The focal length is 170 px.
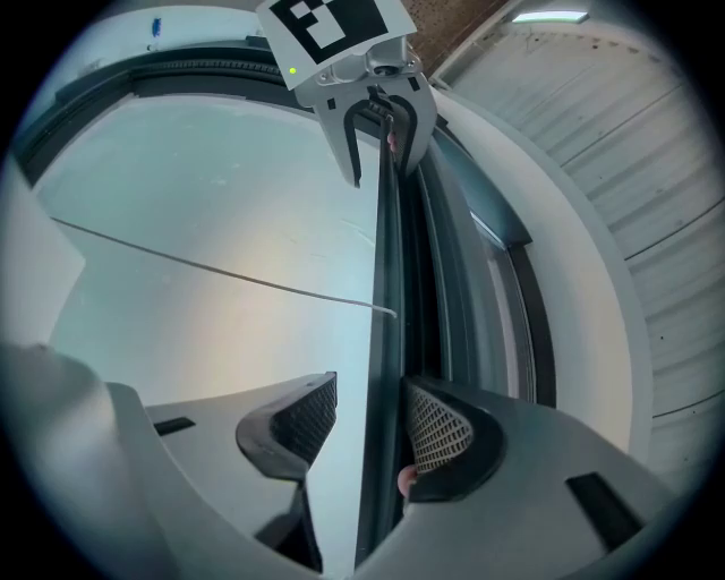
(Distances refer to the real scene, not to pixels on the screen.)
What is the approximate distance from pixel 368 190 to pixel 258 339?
10.29 inches

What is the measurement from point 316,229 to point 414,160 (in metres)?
0.130

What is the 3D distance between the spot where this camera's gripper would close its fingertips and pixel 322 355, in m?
0.053

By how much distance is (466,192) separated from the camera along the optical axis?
0.432 m

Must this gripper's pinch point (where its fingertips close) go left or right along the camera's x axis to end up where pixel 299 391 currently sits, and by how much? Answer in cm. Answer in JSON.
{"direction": "left", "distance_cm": 2.7}

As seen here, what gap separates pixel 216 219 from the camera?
13.4 centimetres

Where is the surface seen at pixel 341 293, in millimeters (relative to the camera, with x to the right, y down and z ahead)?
(-26, 3, 177)

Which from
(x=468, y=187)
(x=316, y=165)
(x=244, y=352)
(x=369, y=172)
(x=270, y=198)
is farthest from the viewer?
(x=468, y=187)

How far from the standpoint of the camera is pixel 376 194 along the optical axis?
0.263 m

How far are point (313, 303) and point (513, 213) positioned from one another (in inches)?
28.62

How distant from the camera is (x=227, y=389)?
10.1 centimetres

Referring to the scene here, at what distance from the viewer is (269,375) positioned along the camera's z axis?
12.1 centimetres

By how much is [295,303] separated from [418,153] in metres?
0.191

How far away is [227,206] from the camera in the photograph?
142 millimetres

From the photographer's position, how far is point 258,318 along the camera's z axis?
13.1 cm

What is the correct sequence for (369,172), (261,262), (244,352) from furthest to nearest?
(369,172)
(261,262)
(244,352)

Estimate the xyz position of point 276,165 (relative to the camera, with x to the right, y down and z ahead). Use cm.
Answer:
(-12.3, -17.3, 18.7)

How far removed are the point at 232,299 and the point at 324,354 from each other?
9.5cm

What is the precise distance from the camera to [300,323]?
148 mm

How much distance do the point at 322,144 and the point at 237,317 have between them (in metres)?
0.315

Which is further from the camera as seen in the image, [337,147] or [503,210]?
[503,210]

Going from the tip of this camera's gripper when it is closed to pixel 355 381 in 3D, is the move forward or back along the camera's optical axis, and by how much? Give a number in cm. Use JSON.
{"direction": "forward", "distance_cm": 4.6}

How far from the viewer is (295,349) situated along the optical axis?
0.138m

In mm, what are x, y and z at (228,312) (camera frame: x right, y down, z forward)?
(-116, 17, 120)

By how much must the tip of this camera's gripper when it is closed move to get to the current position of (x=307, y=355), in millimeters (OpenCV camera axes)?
(-45, 3, 35)

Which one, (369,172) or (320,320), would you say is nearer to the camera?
(320,320)
